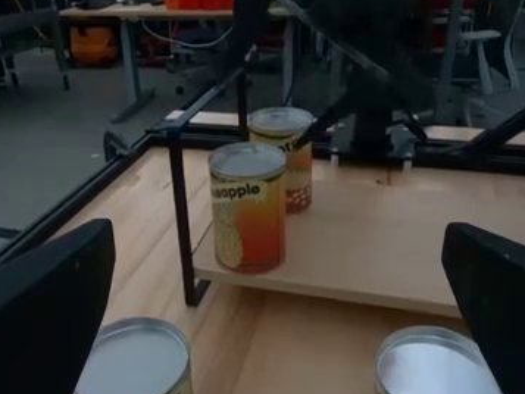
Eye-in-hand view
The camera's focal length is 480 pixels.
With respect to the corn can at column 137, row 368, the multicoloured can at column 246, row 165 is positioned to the right in the frame.
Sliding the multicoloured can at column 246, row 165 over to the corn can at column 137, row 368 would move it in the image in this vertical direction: down.
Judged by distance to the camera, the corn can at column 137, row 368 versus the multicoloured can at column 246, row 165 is closer.
